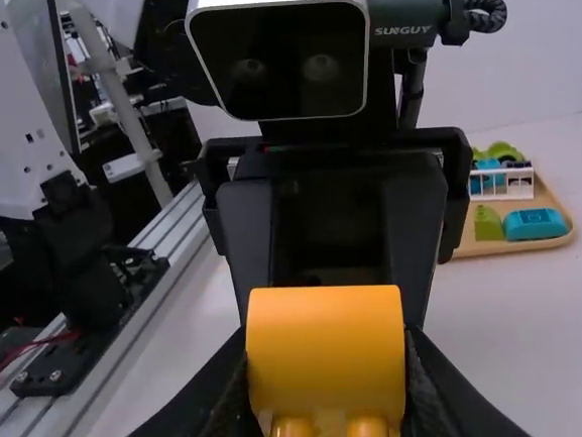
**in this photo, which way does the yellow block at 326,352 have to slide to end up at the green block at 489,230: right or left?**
right

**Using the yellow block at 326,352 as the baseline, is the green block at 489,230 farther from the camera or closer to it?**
farther

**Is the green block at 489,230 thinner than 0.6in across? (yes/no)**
no

